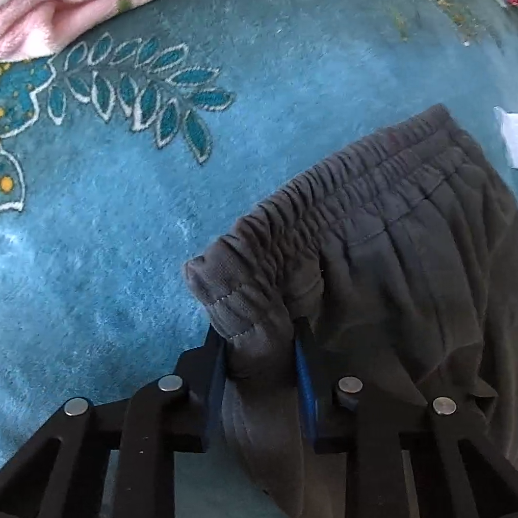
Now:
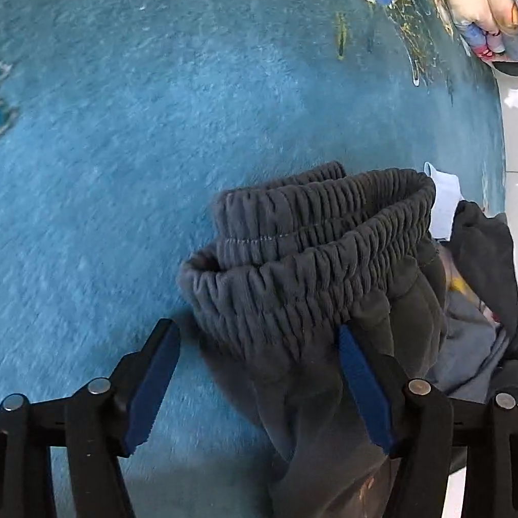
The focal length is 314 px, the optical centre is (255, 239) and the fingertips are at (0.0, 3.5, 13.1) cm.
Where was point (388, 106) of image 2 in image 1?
[453, 67]
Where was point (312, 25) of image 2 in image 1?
[378, 20]
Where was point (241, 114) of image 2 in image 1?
[359, 87]
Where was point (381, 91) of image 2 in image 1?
[442, 57]
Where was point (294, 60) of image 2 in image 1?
[376, 48]
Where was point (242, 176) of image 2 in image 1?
[372, 125]
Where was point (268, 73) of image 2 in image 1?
[365, 59]
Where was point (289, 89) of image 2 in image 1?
[381, 68]
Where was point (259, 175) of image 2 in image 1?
[381, 123]
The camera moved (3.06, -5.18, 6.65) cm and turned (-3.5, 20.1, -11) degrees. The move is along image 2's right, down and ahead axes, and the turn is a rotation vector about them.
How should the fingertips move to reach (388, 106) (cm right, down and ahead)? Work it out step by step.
In image 1: (453, 67)
Lens distortion: too large to triangulate
Estimated depth ~ 24.0 cm
Right of the camera ~ 11.7 cm
Down from the camera ~ -11.6 cm
Offset = (right, down, depth) - fingertips = (11.7, -11.6, 24.0) - (0.0, 3.5, 13.1) = (11.7, -15.1, 10.9) cm
Would closing now pinch that exact spot? no
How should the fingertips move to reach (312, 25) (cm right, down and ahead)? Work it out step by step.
In image 1: (378, 20)
Lens distortion: too large to triangulate
Estimated depth ~ 16.9 cm
Right of the camera ~ 3.8 cm
Down from the camera ~ -14.1 cm
Offset = (right, down, depth) - fingertips = (3.8, -14.1, 16.9) - (0.0, 3.5, 13.1) = (3.8, -17.6, 3.8) cm
Would closing now pinch that exact spot? no
